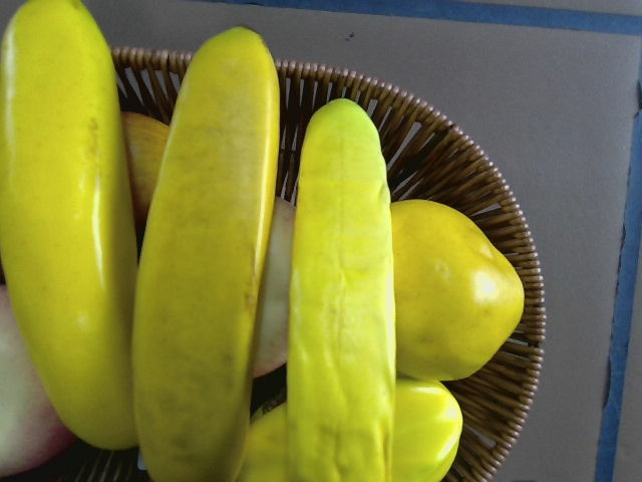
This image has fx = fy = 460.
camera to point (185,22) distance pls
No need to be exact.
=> Around 0.24 m.
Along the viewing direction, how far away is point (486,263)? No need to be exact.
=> Somewhere near 0.18 m.
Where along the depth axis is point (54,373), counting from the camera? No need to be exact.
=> Depth: 0.15 m.
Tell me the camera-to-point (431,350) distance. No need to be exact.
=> Depth: 0.18 m.
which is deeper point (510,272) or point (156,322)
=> My answer is point (510,272).
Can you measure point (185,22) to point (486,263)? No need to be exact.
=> About 0.19 m.
